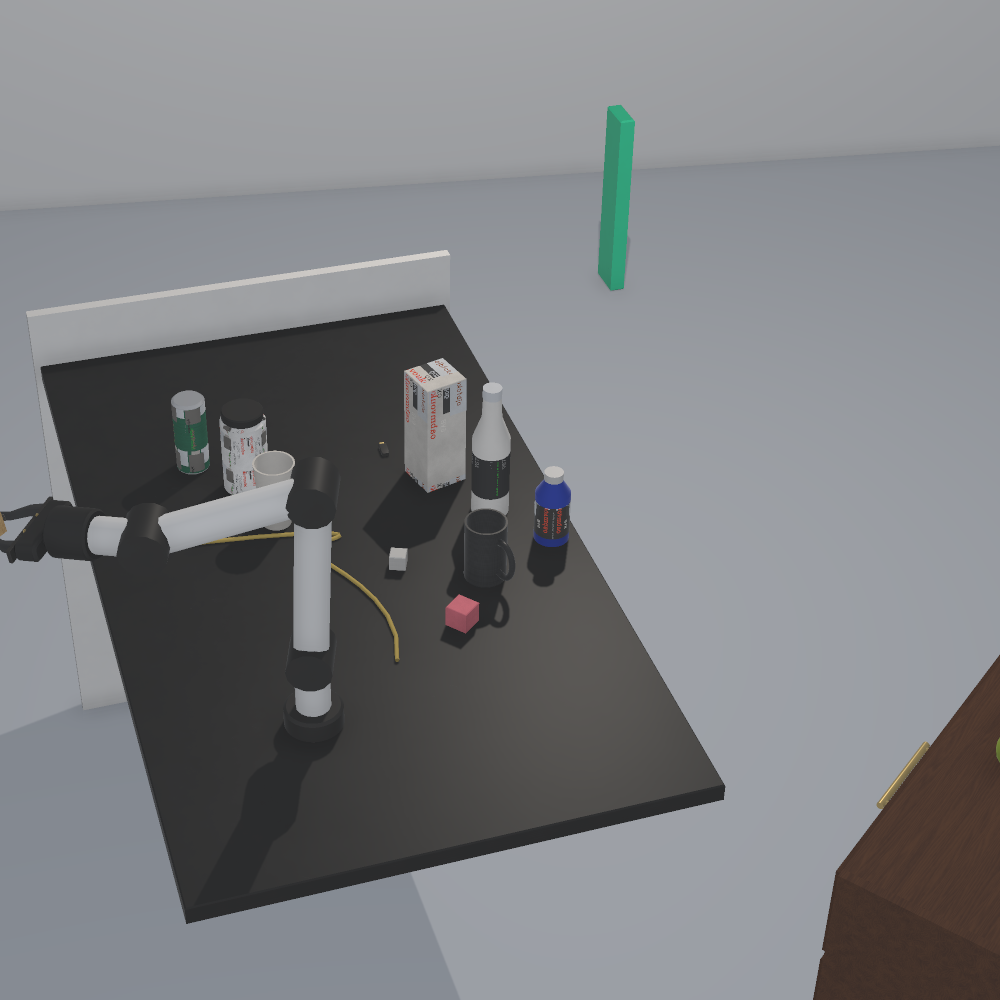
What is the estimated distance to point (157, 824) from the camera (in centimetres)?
371.3

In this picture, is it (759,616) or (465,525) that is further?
(759,616)

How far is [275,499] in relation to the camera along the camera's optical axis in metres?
2.494

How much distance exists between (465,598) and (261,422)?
455 mm

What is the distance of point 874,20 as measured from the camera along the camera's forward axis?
5692mm

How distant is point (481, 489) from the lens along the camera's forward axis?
3.113 m

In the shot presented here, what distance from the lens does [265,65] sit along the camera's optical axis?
5.446m

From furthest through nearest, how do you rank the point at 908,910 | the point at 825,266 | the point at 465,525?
the point at 825,266 > the point at 465,525 > the point at 908,910

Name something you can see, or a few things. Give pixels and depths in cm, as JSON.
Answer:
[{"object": "box", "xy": [435, 424], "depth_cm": 312.7}, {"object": "block", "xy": [462, 613], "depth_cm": 290.6}]

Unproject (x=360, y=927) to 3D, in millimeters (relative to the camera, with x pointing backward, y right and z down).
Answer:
(-3525, -247, 758)

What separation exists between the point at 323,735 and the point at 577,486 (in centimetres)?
194.1

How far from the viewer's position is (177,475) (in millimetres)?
3222

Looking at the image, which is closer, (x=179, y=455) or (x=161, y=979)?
(x=179, y=455)

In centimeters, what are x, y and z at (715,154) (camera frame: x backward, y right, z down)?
(-586.2, 63.5, -101.9)

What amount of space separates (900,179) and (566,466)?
5.845 feet

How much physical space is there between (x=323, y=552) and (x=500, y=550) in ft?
1.566

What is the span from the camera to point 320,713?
8.944ft

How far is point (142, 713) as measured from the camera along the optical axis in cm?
277.5
